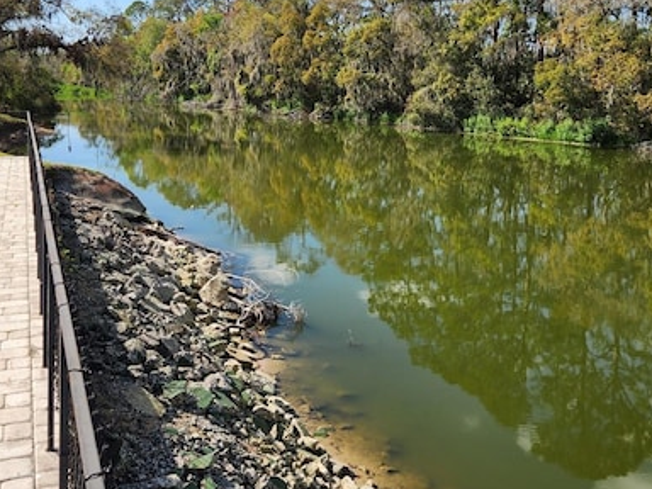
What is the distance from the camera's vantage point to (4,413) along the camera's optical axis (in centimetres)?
460

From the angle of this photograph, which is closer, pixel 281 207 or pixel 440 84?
pixel 281 207

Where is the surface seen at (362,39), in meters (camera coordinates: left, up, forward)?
(-2.36, 13.29, 43.11)

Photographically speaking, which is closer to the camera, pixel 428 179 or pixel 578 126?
pixel 428 179

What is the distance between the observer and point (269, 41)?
53.0 meters

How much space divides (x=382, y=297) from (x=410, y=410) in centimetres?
396

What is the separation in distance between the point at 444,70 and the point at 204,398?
34.7 m

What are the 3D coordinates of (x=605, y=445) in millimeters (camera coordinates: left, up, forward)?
(-2943, -2106, 7632)

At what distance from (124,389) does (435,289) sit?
24.2ft

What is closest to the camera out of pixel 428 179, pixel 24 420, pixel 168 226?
pixel 24 420

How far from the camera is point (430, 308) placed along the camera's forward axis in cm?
1140

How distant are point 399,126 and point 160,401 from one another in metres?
37.8

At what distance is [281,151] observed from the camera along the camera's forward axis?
1227 inches

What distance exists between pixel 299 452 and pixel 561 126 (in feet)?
101

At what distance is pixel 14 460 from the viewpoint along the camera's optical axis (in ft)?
13.4

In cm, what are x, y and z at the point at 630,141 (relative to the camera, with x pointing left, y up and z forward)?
(-1395, 479, 3177)

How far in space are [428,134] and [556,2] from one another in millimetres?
9491

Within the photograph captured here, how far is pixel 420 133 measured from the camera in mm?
39439

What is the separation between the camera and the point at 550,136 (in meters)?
35.0

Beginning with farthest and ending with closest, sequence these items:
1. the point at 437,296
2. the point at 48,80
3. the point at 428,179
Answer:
the point at 48,80 → the point at 428,179 → the point at 437,296

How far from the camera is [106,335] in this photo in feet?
23.6

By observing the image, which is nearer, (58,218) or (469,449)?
(469,449)

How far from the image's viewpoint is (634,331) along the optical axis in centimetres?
1079
